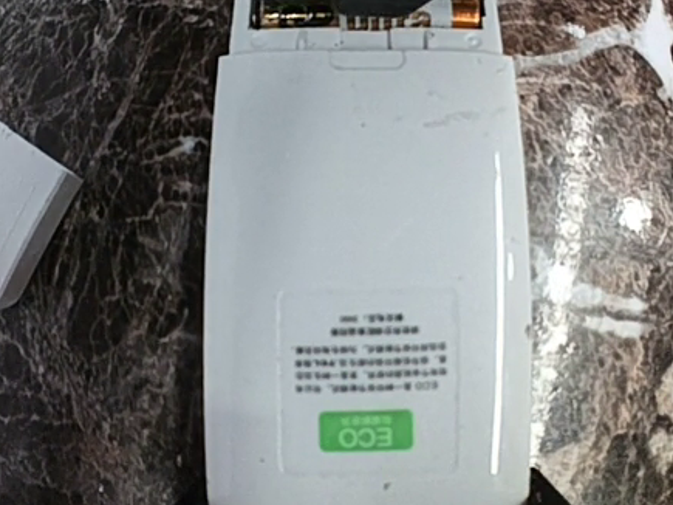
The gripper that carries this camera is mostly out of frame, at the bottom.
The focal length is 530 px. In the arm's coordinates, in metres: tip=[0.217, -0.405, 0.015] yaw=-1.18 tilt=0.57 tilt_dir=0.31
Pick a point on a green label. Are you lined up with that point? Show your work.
Green label: pixel (358, 432)
Going straight down, the gripper lands at: (369, 500)
Gap right in the image ≈ -0.002 m
Gap up in the image ≈ 0.018 m
Image right, in the arm's axes = (cos(yaw), sin(yaw)) = (cos(-1.18), sin(-1.18)) = (0.381, -0.925)
Image up, in the arm's axes = (-sin(yaw), cos(yaw)) = (0.925, 0.381)
Move = gap right × image right + gap up × image up = -0.002 × (0.381, -0.925) + 0.018 × (0.925, 0.381) = (0.016, 0.009) m
Goal = tip + move = (0.217, -0.405) + (0.016, 0.009) = (0.233, -0.396) m
Distance to move = √(0.016² + 0.009²) = 0.018 m
Lined up (within 0.02 m)? 0.018 < 0.02, so yes
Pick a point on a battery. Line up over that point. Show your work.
Battery: pixel (454, 8)
Going straight down, the gripper lands at: (369, 500)
Gap right in the image ≈ 0.017 m
Gap up in the image ≈ 0.093 m
Image right, in the arm's axes = (cos(yaw), sin(yaw)) = (cos(-1.18), sin(-1.18)) = (0.381, -0.925)
Image up, in the arm's axes = (-sin(yaw), cos(yaw)) = (0.925, 0.381)
Move = gap right × image right + gap up × image up = 0.017 × (0.381, -0.925) + 0.093 × (0.925, 0.381) = (0.093, 0.020) m
Goal = tip + move = (0.217, -0.405) + (0.093, 0.020) = (0.310, -0.385) m
Distance to move = √(0.093² + 0.020²) = 0.095 m
Lined up before moving (within 0.02 m)? 0.095 ≥ 0.02, so no
